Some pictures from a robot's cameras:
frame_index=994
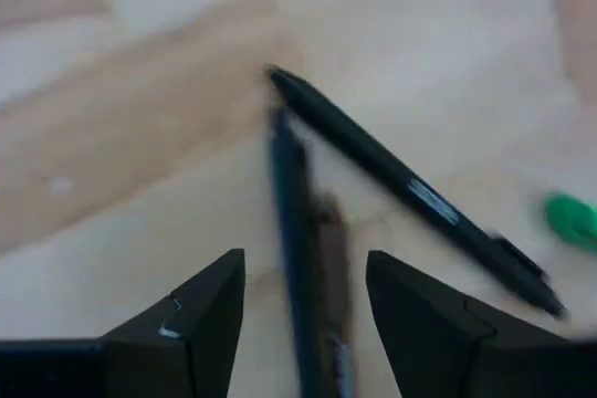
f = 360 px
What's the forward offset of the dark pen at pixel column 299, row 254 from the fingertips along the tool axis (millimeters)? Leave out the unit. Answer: 14
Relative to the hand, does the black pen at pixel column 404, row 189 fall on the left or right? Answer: right
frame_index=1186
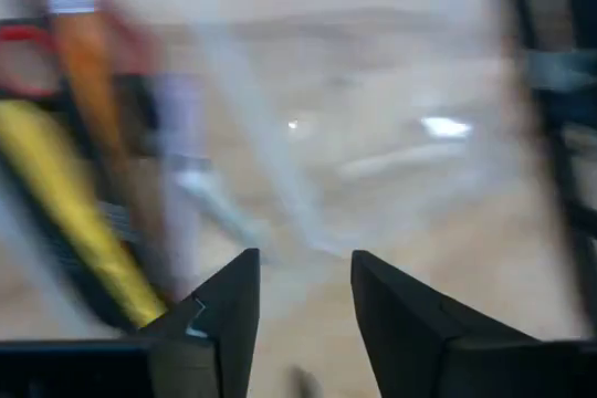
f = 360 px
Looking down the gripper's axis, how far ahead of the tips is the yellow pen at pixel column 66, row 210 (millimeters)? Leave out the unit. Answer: 56
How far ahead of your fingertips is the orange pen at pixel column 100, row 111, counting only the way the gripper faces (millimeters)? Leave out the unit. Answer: 82
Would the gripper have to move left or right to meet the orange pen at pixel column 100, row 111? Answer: left
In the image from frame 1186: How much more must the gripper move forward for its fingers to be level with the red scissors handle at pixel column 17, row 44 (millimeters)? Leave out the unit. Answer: 78
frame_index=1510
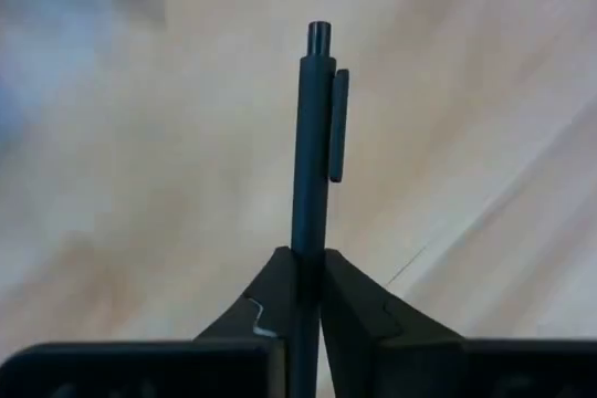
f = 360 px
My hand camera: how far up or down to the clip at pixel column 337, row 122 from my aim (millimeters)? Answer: up: 44
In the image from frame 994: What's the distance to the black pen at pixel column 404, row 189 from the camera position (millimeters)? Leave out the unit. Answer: 124
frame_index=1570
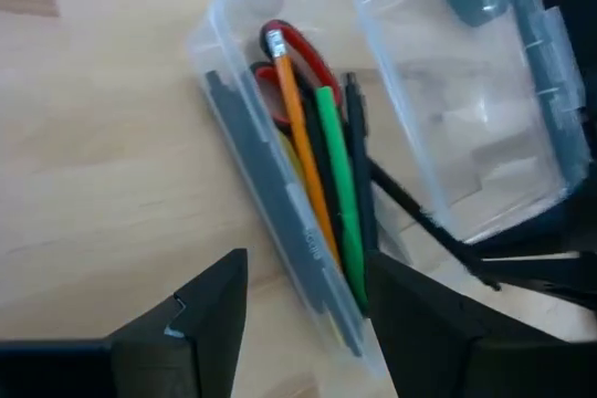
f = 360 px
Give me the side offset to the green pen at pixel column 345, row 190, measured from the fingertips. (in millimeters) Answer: right: 31
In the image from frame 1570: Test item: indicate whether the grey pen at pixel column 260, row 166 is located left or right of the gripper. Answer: left
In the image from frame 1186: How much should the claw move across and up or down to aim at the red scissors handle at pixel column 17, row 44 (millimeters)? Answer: left: 126 and up: 68
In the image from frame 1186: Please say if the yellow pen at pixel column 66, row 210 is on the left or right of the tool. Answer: left
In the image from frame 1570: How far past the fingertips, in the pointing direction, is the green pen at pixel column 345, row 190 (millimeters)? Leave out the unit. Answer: 100
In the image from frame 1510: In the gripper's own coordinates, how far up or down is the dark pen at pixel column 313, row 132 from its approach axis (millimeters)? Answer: up: 41
